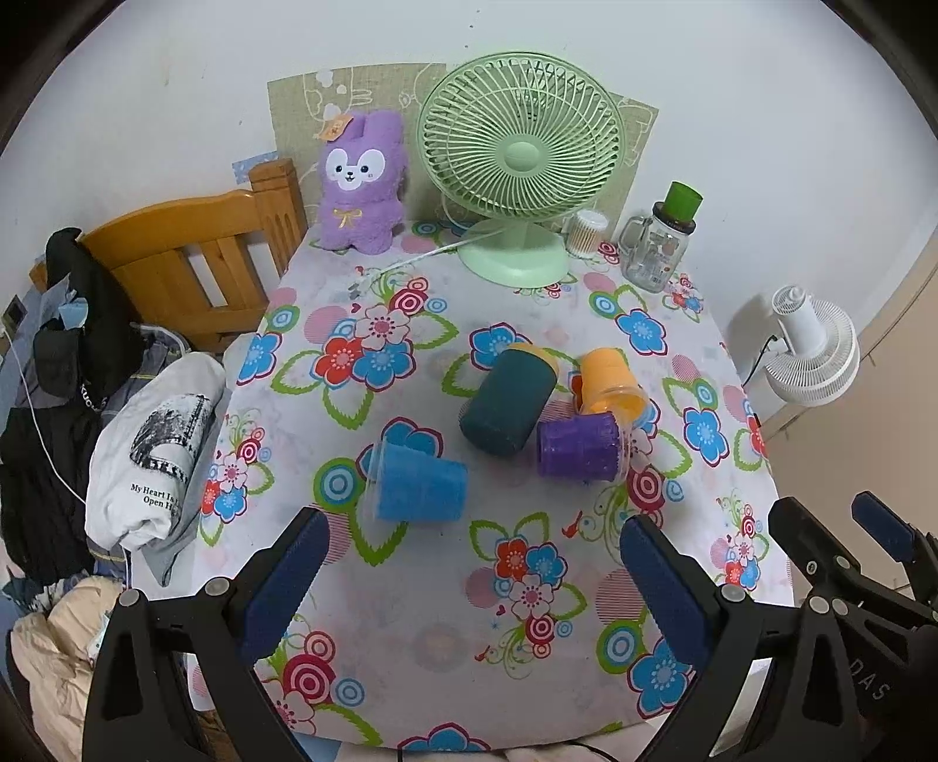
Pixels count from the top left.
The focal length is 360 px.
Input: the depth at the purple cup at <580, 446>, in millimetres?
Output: 308 millimetres
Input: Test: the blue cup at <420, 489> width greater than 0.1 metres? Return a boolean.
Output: false
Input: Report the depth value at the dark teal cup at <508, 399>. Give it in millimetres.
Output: 334 millimetres
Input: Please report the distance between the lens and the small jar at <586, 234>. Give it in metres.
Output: 0.512 metres
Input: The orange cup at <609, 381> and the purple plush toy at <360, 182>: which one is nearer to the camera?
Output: the orange cup
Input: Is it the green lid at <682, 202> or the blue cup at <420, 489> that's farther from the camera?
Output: the green lid
